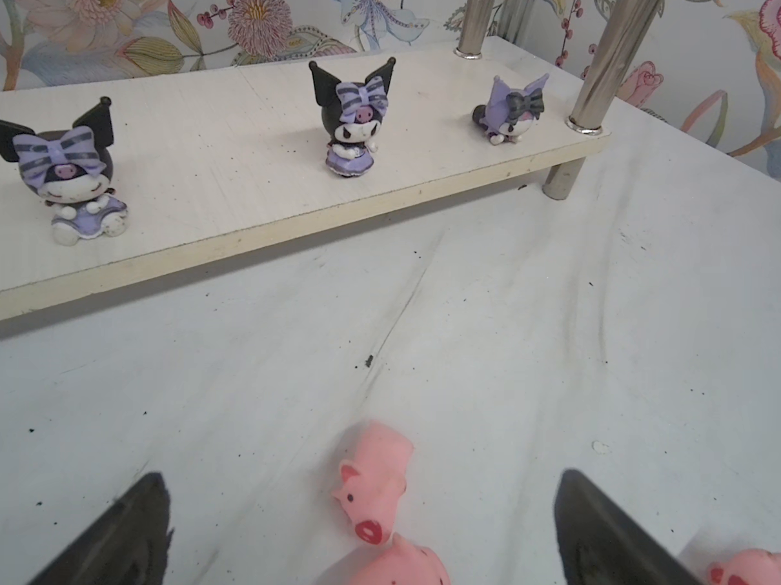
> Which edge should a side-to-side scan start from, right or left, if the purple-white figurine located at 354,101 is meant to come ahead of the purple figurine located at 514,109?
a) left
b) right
a
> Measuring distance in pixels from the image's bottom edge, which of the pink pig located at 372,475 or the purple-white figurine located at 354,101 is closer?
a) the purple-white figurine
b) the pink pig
b
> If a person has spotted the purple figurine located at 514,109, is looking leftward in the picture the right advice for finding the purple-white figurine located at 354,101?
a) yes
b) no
a
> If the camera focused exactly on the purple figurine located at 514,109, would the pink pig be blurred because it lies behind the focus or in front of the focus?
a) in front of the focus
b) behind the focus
a
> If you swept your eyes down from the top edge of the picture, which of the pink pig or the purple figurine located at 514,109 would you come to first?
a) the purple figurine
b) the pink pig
a
